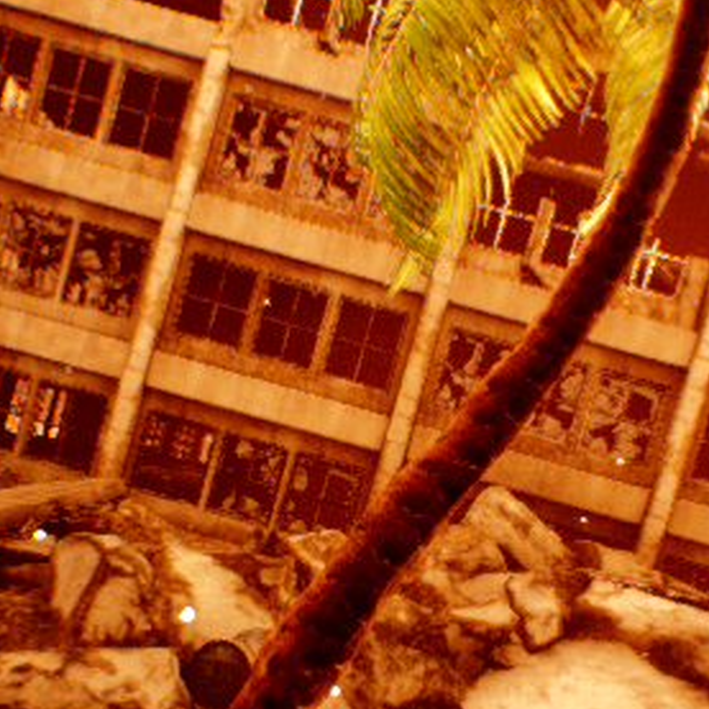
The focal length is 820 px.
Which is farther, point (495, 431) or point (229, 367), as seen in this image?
point (229, 367)

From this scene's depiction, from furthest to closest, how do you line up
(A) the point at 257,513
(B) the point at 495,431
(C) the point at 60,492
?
(A) the point at 257,513
(C) the point at 60,492
(B) the point at 495,431

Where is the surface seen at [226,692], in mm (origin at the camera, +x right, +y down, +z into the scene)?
(-1040, 2752, 6274)

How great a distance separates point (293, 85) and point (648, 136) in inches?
503

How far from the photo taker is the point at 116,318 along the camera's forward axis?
15975 mm

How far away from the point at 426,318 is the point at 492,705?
8508mm

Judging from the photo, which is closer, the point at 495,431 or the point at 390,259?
the point at 495,431

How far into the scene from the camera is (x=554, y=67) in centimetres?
606

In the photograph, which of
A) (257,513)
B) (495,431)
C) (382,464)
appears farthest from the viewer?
(257,513)

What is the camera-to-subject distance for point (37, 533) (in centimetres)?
1325

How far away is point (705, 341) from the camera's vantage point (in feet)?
49.5

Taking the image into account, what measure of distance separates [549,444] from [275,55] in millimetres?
8708

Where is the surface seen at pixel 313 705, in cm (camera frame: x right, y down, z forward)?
(-16, 141, 307)

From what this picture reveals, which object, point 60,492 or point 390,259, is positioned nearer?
point 60,492

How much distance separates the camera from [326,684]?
3.10 meters

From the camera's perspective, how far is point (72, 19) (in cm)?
1681

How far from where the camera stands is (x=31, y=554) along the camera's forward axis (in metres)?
11.4

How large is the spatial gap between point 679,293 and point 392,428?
5892mm

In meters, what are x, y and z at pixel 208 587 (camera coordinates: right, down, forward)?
(-1.45, 2.35, 7.93)

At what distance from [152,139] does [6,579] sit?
52.5 feet

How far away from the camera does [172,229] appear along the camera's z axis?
16.0 meters

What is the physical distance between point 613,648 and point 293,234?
948 centimetres

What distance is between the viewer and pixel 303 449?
50.4 feet
